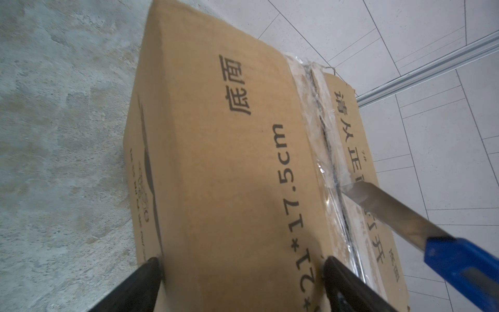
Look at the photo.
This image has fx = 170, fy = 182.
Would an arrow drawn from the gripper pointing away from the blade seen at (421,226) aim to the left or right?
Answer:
Left
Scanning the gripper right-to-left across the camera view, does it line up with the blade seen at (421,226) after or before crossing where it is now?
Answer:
Before
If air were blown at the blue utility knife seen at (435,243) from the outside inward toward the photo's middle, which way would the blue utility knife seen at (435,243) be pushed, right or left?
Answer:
Left
